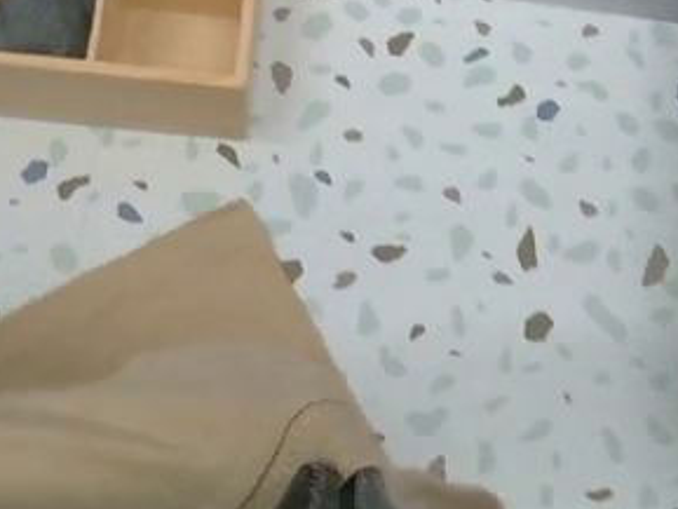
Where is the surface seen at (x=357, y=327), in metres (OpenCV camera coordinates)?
(0.010, 0.040, 0.495)

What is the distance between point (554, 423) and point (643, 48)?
24.6 centimetres

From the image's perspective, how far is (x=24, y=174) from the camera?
0.513m

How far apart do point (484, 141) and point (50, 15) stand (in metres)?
0.246

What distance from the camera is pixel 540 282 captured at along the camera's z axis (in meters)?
0.515

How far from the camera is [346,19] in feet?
1.869

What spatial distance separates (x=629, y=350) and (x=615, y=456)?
0.060 m

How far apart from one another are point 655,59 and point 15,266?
15.52 inches

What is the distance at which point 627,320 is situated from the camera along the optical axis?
510 mm

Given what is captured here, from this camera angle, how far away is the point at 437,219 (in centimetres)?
52.4

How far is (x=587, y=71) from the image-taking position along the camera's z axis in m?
0.570

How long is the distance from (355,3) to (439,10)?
0.051 metres

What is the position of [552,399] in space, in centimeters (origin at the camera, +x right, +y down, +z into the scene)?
(11.4, 7.8, 48.9)

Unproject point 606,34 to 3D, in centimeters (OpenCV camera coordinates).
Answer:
(16.3, -13.3, 58.2)

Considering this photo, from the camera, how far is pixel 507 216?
0.528 meters

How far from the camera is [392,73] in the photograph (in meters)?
0.558

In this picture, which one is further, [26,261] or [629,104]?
[629,104]

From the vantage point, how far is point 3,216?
1.649 feet

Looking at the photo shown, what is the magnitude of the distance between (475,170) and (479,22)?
0.327 ft
